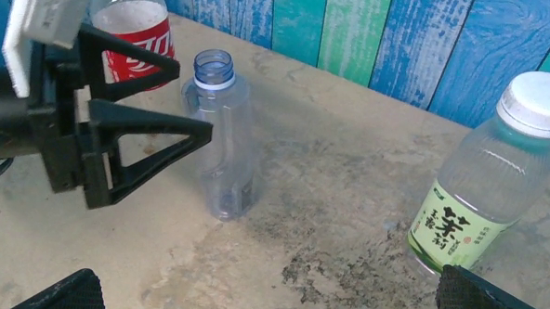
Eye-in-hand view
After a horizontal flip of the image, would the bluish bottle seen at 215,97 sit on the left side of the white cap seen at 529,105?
No
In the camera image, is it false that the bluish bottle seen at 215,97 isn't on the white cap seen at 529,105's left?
Yes
